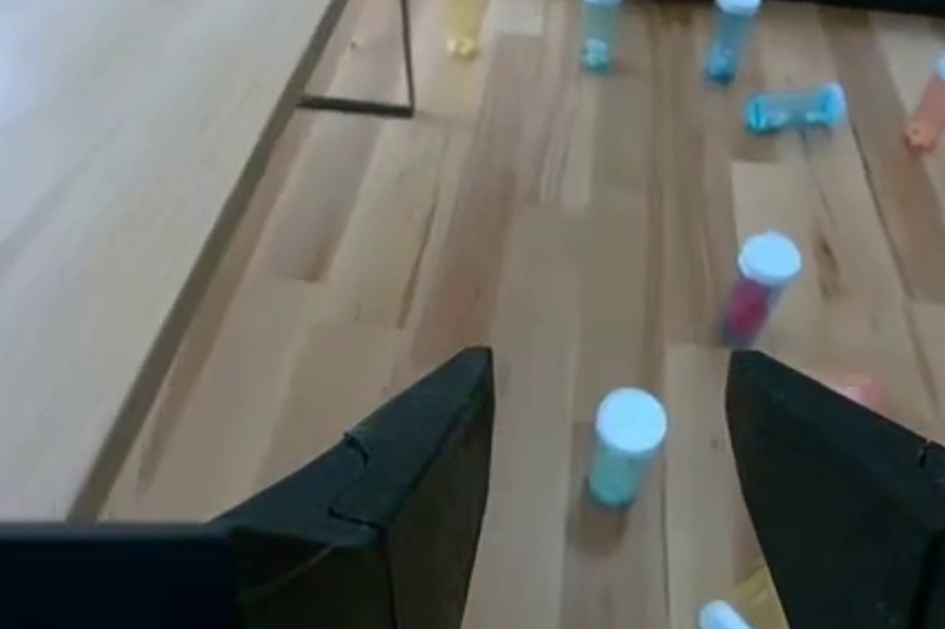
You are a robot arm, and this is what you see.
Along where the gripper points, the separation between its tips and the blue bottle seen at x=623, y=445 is 13.0 centimeters.
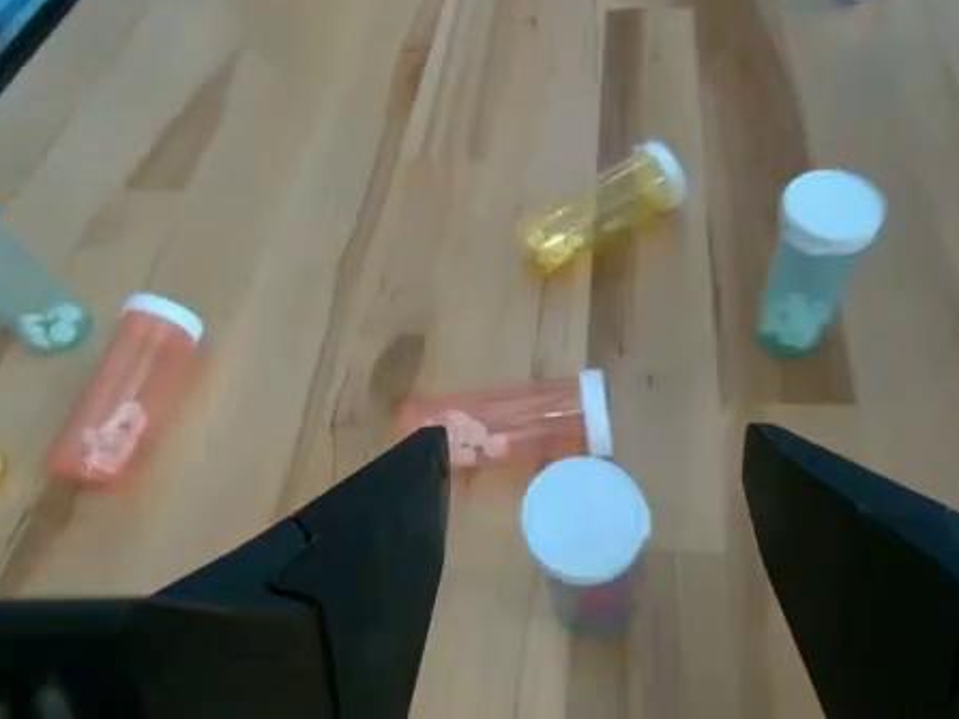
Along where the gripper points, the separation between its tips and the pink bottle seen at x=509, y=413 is 9.9 centimeters.
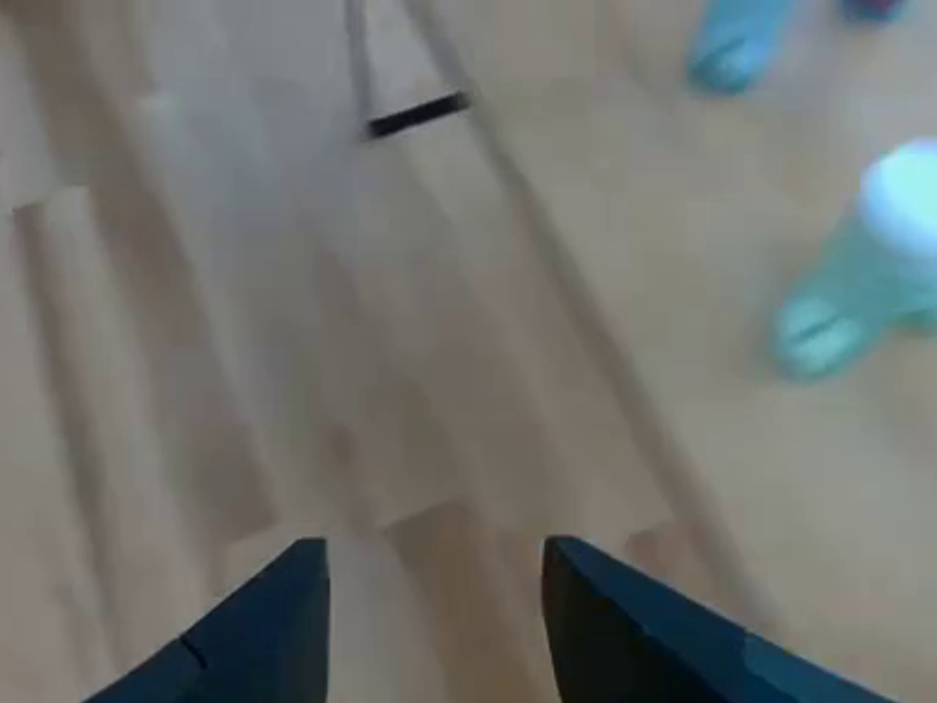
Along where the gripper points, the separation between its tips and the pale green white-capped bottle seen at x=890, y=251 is 6.6 centimeters.
